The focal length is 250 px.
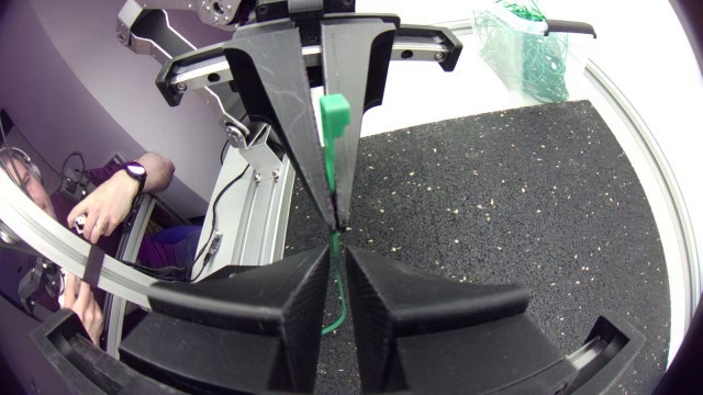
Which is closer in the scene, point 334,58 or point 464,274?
point 334,58

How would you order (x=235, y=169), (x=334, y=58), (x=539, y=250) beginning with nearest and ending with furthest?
(x=334, y=58), (x=539, y=250), (x=235, y=169)

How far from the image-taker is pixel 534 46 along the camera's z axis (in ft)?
0.795

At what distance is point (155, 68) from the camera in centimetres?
108.5

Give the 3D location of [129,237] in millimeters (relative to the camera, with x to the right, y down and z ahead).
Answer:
(-518, 128, 435)

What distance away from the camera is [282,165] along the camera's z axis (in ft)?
1.362

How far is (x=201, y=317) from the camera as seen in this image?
0.037 meters

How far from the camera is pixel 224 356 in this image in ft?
0.104

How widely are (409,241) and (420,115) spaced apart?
0.236 metres

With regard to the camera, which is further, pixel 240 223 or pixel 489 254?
pixel 240 223

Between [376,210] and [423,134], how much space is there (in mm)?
147

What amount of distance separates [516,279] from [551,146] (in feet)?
0.695

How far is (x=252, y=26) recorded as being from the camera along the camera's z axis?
0.092 meters

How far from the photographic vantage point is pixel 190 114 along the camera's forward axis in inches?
53.70

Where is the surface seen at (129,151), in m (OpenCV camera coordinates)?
(-1.177, -0.184, 1.005)

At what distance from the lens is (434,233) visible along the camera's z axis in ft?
0.932

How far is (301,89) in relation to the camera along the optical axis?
7.7cm

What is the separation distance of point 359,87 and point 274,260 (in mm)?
294

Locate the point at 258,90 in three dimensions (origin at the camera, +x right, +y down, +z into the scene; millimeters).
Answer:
(-38, -44, 105)

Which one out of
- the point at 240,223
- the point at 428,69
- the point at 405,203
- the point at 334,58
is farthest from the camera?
the point at 428,69

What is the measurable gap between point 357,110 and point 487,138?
333mm

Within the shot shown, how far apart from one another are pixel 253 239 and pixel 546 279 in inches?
15.58

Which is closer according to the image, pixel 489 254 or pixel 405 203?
pixel 489 254
